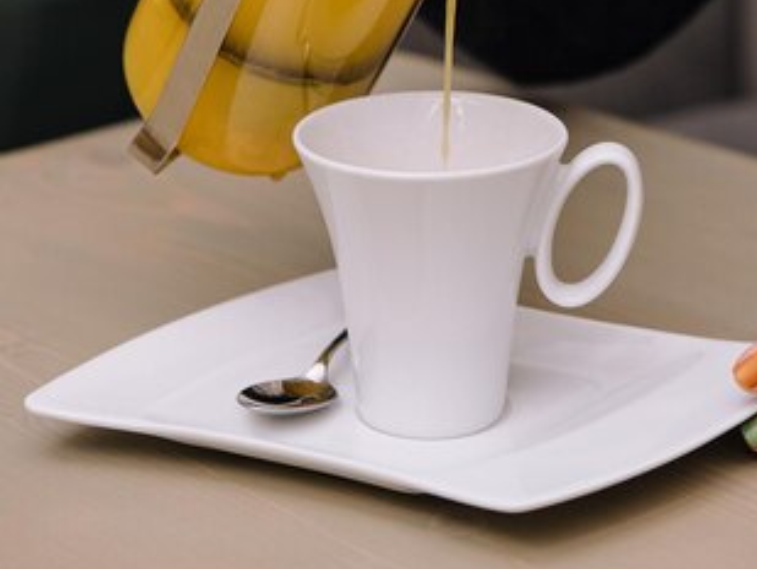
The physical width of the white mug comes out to 10.4 cm.
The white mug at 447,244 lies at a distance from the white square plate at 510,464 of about 7.0 cm.
